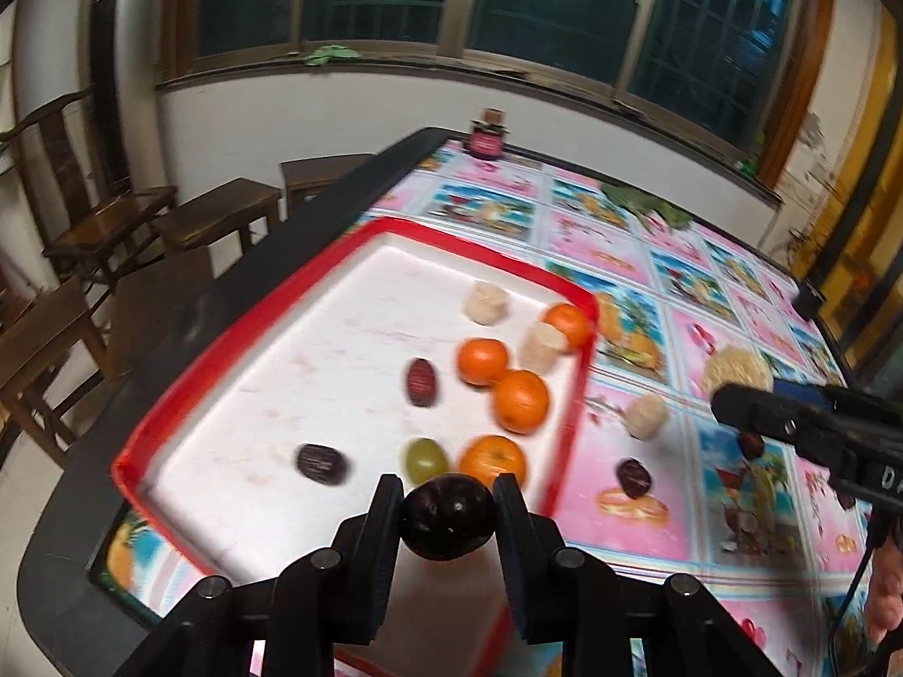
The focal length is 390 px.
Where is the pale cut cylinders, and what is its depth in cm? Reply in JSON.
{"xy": [486, 301], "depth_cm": 27.1}
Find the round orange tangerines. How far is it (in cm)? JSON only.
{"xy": [521, 401], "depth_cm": 21.0}
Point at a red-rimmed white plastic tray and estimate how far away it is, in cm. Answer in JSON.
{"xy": [315, 351], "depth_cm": 24.6}
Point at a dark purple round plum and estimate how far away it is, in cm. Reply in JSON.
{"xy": [447, 530], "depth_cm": 10.3}
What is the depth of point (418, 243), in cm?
32.8
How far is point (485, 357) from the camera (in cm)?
22.6
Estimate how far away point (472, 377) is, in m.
0.23
